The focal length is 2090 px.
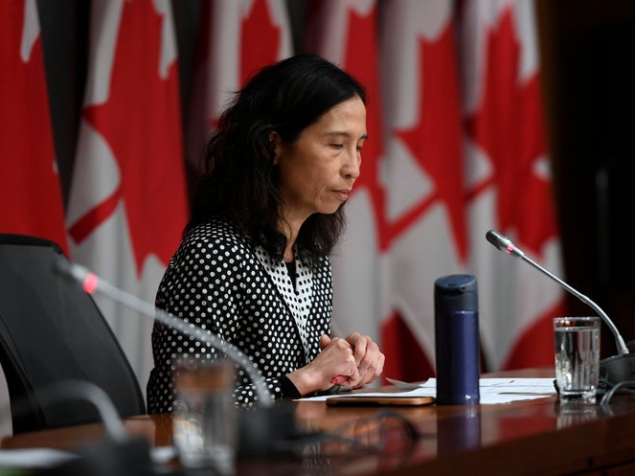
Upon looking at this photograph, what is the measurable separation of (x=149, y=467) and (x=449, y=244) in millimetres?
6307

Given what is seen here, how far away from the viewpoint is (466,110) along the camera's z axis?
8443 mm

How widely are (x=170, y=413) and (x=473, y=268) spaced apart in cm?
500

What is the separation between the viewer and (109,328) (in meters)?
4.31

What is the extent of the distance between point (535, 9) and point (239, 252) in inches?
218

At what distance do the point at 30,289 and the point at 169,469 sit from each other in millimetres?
1984

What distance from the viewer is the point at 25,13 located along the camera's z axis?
560cm

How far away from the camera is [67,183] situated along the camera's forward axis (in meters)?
6.52

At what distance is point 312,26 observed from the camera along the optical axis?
7606 mm

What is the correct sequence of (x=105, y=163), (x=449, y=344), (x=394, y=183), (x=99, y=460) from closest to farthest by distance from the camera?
(x=99, y=460)
(x=449, y=344)
(x=105, y=163)
(x=394, y=183)

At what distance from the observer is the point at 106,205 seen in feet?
19.6

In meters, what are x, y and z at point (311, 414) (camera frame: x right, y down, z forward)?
(-0.01, 0.28, 3.30)

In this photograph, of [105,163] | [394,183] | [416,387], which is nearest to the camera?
[416,387]

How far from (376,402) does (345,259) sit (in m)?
3.82

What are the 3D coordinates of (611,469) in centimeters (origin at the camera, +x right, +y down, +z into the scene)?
(43, 34, 305)

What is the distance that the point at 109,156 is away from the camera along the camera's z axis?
5.98 m

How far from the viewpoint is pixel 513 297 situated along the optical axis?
8.57 meters

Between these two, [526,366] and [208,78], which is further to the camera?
[526,366]

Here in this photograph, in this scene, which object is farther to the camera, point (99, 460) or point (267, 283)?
point (267, 283)

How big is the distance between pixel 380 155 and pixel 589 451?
5.04 meters

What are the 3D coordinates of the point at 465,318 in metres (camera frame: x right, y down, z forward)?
(0.24, 0.13, 3.35)

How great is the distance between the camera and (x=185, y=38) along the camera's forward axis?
7.18m

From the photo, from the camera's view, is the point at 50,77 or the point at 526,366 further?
the point at 526,366
